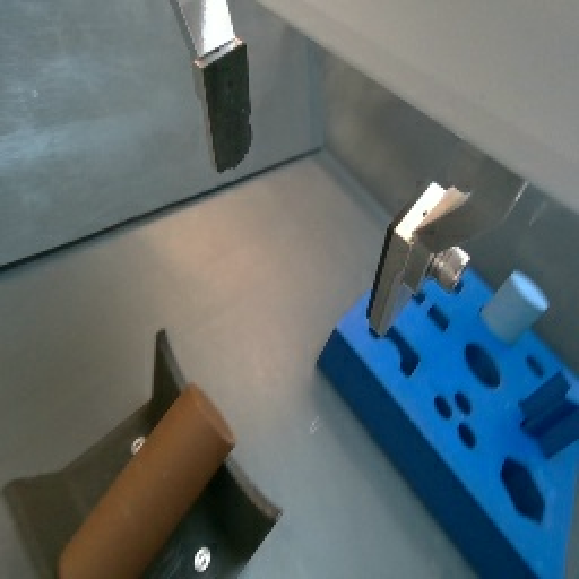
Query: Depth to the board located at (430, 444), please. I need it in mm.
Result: 298 mm
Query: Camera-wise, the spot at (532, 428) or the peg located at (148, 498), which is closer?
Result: the peg located at (148, 498)
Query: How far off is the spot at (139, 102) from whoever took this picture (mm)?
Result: 383 mm
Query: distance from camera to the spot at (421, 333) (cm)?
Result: 36.5 cm
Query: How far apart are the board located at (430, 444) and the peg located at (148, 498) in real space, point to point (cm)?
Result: 22.7 cm
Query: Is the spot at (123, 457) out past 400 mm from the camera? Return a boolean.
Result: false
